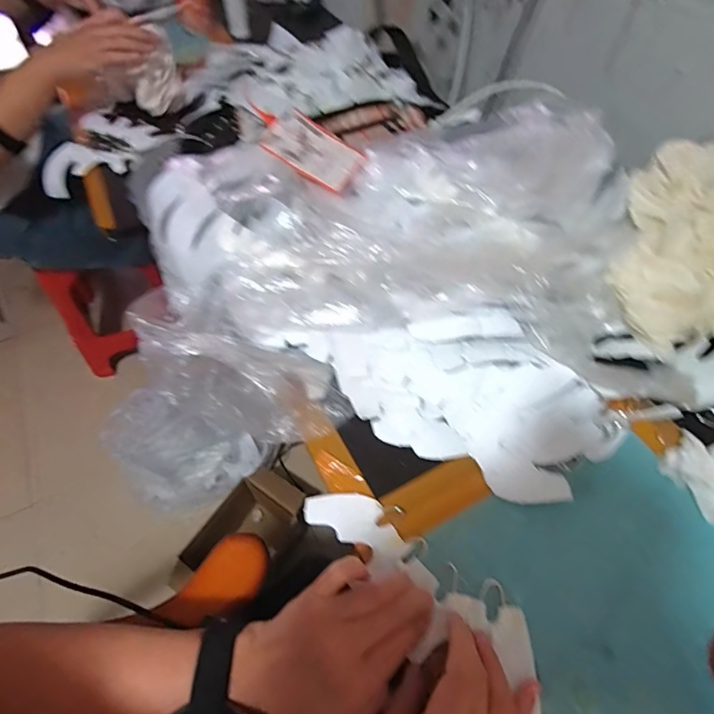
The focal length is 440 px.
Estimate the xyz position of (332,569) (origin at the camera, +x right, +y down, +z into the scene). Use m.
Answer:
(-0.016, 0.145, 0.304)

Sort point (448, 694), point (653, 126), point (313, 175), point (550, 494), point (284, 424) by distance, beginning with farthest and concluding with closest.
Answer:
point (653, 126), point (313, 175), point (284, 424), point (550, 494), point (448, 694)

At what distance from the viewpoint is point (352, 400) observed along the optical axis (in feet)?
1.37

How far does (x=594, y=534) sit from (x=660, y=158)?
0.45 meters

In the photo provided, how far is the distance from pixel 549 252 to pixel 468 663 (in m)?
0.36

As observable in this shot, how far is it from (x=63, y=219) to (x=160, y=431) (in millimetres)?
505

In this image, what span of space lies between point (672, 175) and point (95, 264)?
1138 mm

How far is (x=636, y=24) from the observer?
0.59 meters

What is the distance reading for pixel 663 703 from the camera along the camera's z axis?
290 millimetres

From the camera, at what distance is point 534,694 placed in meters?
0.30

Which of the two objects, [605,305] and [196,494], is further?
[196,494]

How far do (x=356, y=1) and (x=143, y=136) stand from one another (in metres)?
0.90

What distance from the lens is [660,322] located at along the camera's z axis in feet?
1.39

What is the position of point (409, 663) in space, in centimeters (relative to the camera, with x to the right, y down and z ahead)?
(3.7, 21.5, 31.1)

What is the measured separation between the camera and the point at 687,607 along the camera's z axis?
33.0cm

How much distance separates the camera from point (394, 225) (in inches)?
17.24

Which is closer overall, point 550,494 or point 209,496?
point 550,494

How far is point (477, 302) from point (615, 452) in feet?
0.61

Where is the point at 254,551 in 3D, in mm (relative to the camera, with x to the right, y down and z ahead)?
(-104, 198, 451)

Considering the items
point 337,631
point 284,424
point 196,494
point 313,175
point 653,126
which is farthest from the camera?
point 196,494

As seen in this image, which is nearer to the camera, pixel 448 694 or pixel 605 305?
pixel 448 694

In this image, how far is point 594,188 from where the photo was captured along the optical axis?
1.823 ft

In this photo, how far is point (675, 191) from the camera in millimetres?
513
